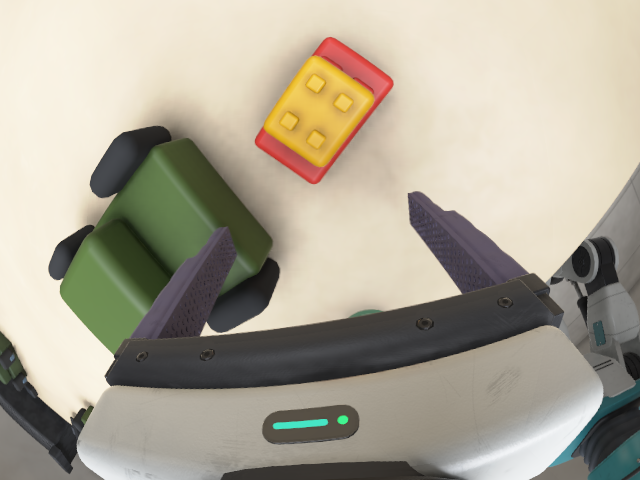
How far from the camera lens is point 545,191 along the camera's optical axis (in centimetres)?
22.4

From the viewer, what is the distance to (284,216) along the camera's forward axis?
0.864ft

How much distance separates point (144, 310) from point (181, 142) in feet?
0.449

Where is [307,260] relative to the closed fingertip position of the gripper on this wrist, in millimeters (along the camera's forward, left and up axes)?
(72, 11, -30)

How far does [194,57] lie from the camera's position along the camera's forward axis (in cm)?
20.7

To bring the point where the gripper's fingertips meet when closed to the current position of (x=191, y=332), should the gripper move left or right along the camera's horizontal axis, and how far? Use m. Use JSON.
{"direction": "left", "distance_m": 0.061}

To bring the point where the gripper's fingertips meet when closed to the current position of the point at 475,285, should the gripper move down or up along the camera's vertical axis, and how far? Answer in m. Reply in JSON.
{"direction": "down", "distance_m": 0.030}

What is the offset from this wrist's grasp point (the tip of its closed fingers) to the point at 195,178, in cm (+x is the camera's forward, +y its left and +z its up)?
(0.3, 9.5, 3.6)

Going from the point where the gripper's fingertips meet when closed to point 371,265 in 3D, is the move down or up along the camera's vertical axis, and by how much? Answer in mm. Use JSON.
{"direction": "down", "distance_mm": 35}

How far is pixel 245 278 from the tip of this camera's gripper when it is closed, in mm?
73

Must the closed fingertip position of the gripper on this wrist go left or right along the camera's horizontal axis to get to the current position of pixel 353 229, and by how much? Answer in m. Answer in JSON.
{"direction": "right", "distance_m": 0.030}

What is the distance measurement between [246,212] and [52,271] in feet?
0.759

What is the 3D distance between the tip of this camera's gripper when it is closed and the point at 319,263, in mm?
80

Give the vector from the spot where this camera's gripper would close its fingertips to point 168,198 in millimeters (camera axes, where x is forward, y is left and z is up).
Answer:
(-7, 113, 20)

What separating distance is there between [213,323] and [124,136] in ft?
0.512

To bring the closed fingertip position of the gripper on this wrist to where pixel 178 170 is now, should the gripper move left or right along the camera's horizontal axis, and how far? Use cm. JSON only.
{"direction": "left", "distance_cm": 10.4}

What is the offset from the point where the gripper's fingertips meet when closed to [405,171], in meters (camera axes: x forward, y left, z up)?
(0.027, -0.071, 0.046)

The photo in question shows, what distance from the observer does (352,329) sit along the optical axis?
0.243 feet

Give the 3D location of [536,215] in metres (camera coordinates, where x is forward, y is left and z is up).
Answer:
(0.235, -0.211, 0.024)

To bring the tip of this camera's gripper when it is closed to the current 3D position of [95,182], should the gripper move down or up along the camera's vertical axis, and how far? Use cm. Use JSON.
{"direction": "up", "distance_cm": 3.2}
